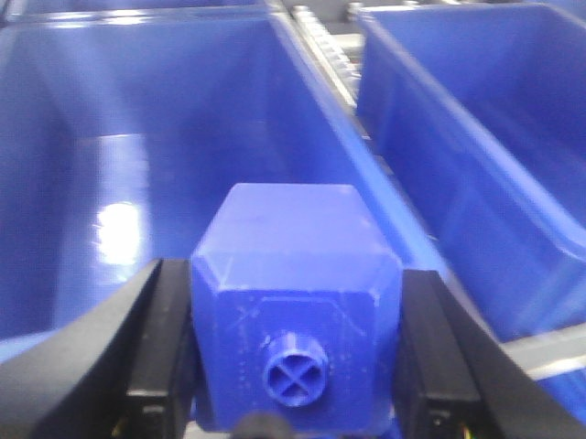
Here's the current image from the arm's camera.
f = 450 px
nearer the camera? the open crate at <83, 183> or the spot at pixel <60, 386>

spot at pixel <60, 386>

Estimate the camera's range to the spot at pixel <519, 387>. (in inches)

2.8

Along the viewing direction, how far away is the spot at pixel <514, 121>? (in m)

0.765

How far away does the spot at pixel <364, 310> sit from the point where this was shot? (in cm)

8.1

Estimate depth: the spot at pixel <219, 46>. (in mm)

639

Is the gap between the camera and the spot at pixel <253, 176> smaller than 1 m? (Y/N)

Y

